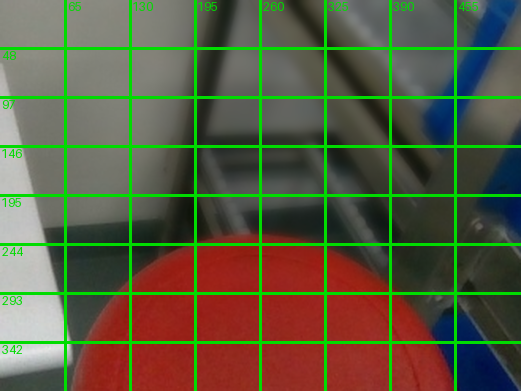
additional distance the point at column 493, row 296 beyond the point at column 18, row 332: 18.4cm
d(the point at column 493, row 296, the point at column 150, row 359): 67.3cm
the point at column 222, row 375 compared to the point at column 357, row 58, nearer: the point at column 222, row 375
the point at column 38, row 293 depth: 53.8cm
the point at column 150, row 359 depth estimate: 6.3cm
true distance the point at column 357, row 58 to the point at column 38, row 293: 52.6cm
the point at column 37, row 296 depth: 53.4cm
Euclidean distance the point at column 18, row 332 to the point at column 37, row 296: 4.1cm
